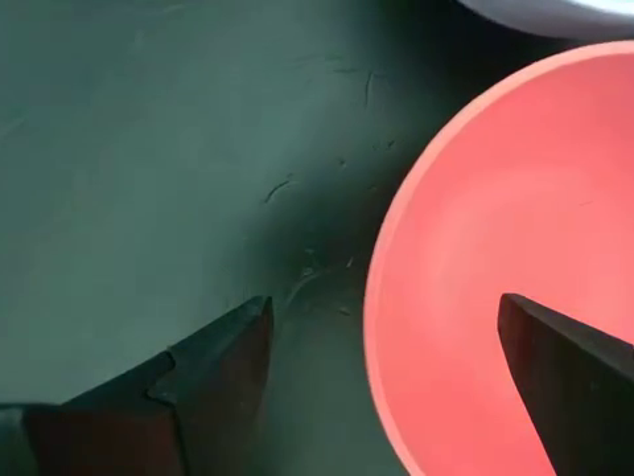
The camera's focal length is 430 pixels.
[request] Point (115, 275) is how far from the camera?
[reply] Its depth is about 7.4 inches.
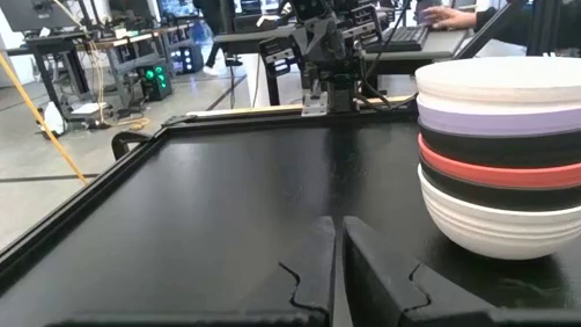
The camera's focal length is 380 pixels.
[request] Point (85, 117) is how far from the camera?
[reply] Its depth is about 169.1 inches.
